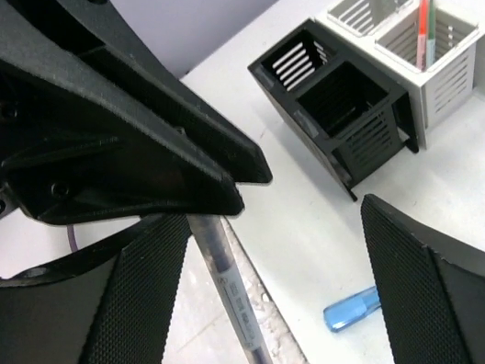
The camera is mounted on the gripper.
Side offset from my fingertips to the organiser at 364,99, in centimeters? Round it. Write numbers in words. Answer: Eleven centimetres to the right
